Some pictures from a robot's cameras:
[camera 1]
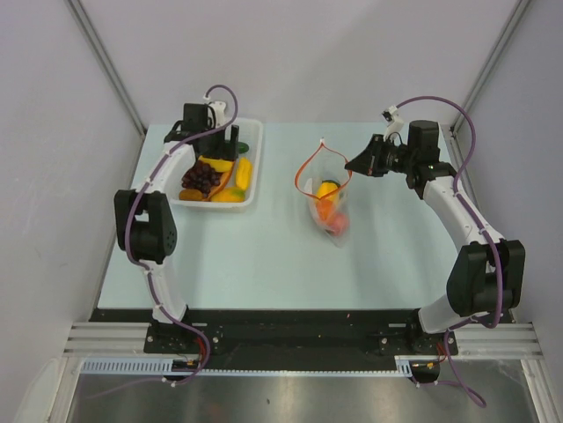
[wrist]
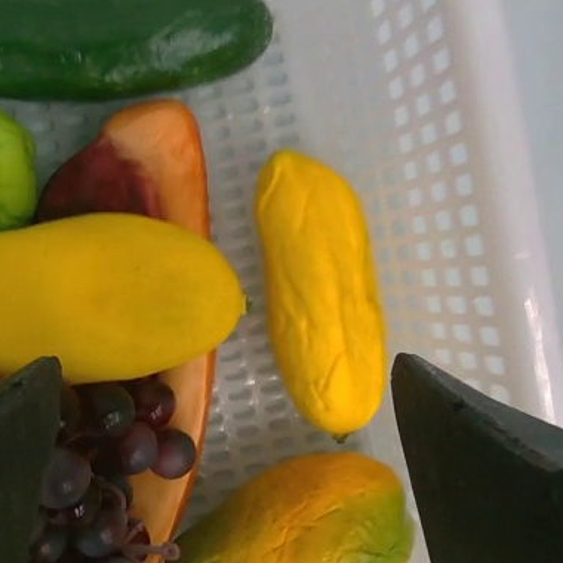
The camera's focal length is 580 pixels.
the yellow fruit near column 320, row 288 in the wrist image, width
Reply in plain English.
47 mm wide.
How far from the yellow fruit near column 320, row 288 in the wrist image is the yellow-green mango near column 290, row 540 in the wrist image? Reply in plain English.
96 mm
